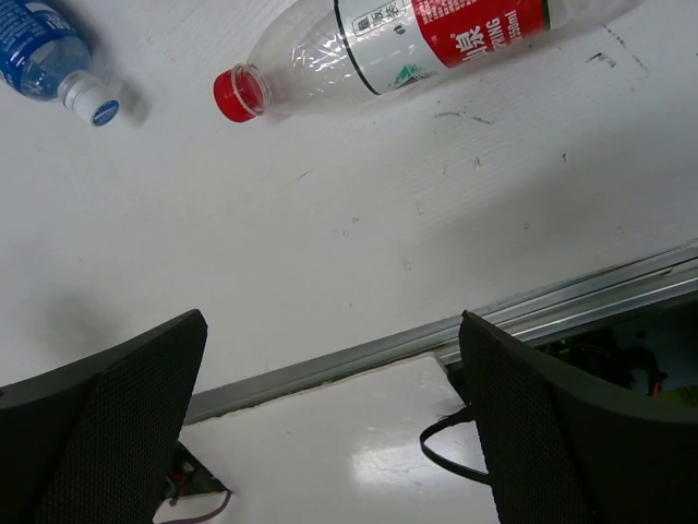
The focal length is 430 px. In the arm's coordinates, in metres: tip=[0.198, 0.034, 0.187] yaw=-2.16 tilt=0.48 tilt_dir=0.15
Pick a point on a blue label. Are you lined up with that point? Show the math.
Blue label: pixel (29, 24)
Spot straight below the gripper: (426, 169)
Gap right in the image ≈ -0.272 m
Gap up in the image ≈ 0.084 m
Image right, in the arm's axes = (cos(yaw), sin(yaw)) = (cos(-2.16), sin(-2.16)) = (-0.556, -0.831)
Image up, in the arm's axes = (-sin(yaw), cos(yaw)) = (0.831, -0.556)
Move = gap right · image right + gap up · image up = -0.272 · (-0.556, -0.831) + 0.084 · (0.831, -0.556) = (0.221, 0.179) m
Target = tip + move = (0.198, 0.034) + (0.221, 0.179) = (0.419, 0.213) m
Length of the move = √(0.221² + 0.179²) = 0.284 m
Lined up (within 0.02 m)? 0.284 ≥ 0.02, so no
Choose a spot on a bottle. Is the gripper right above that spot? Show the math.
Bottle: pixel (45, 57)
Spot straight below the gripper: (426, 169)
Gap right in the image ≈ -0.267 m
Gap up in the image ≈ 0.065 m
Image right, in the arm's axes = (cos(yaw), sin(yaw)) = (cos(-2.16), sin(-2.16)) = (-0.556, -0.831)
Image up, in the arm's axes = (-sin(yaw), cos(yaw)) = (0.831, -0.556)
Move = gap right · image right + gap up · image up = -0.267 · (-0.556, -0.831) + 0.065 · (0.831, -0.556) = (0.202, 0.186) m
Target = tip + move = (0.198, 0.034) + (0.202, 0.186) = (0.400, 0.220) m
Length of the move = √(0.202² + 0.186²) = 0.275 m
Lined up (within 0.02 m)? 0.275 ≥ 0.02, so no
